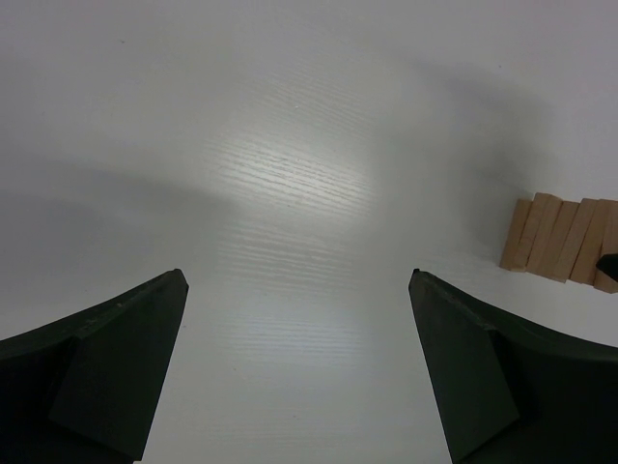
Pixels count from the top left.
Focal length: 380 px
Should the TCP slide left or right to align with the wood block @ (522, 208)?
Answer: Right.
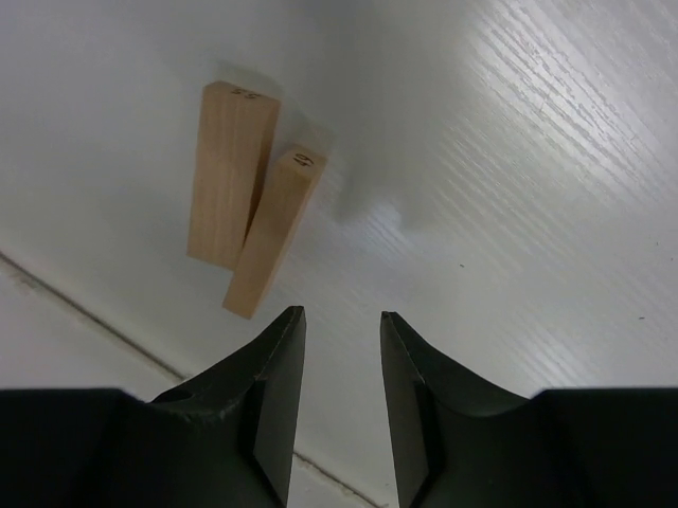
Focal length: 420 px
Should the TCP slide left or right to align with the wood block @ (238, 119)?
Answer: Left.
